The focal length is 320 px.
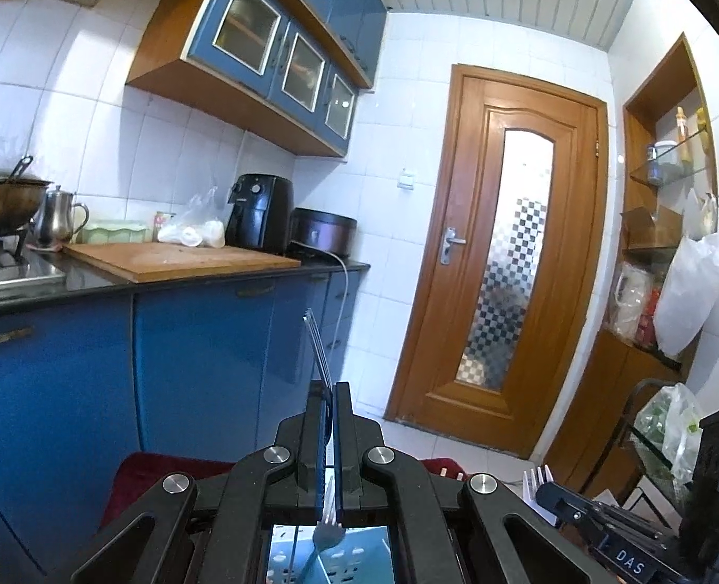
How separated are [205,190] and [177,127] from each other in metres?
0.30

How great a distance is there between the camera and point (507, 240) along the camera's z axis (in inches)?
55.69

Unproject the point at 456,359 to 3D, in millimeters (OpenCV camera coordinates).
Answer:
(480, 326, 1536)

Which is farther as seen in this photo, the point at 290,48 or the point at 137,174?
the point at 290,48

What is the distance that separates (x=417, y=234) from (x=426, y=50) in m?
1.07

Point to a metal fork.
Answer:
(317, 351)

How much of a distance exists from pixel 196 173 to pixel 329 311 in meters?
0.78

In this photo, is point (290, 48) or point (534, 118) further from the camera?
point (534, 118)

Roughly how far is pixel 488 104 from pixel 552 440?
5.578 ft

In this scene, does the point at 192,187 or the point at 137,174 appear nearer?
the point at 137,174

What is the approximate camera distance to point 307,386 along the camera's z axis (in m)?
1.32

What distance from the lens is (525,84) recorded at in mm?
1264

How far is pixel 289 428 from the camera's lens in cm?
9.1

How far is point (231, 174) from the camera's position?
126.3 centimetres

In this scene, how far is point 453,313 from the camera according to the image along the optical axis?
4.984 ft

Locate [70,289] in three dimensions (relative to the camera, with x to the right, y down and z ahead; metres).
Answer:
(-0.414, -0.010, 0.331)

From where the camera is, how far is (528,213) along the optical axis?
1.37 meters

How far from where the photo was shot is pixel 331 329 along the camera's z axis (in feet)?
4.65
